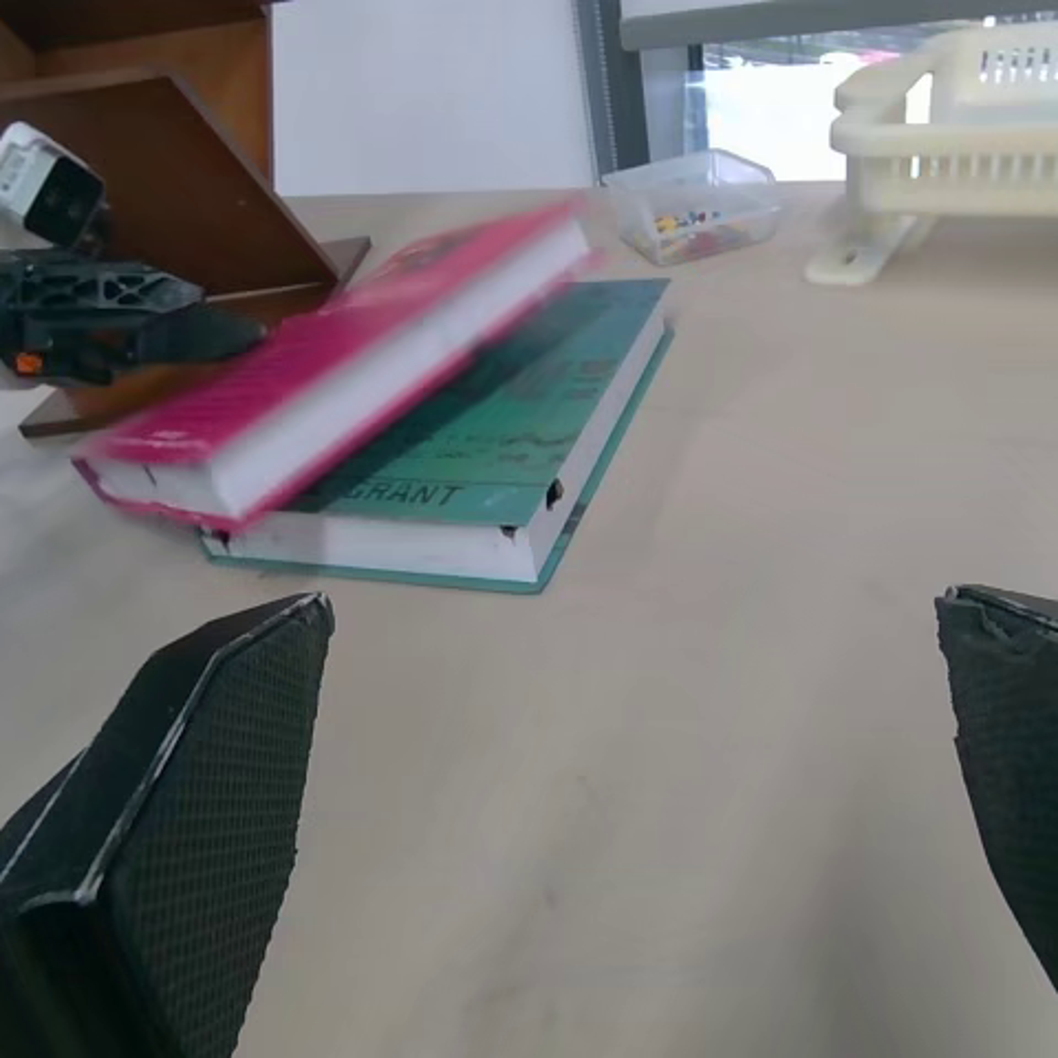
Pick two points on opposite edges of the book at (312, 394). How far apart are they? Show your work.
Real size ≈ 24.3 cm
Edge pixels: (127, 509), (581, 229)
Apparent size = sqrt((581 - 127)^2 + (509 - 229)^2) = 533 px
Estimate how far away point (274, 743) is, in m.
0.084
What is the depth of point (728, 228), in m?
0.578
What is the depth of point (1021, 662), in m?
0.082
